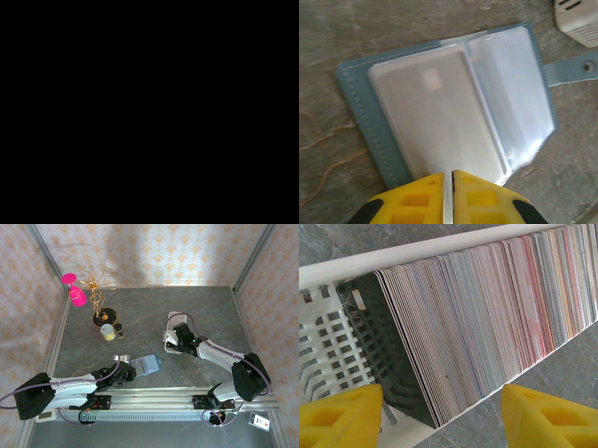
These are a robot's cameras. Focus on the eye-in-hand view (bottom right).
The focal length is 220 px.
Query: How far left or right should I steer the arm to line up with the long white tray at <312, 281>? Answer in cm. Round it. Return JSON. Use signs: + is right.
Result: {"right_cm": -6}
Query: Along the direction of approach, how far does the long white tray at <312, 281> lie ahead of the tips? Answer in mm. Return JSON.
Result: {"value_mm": 21}
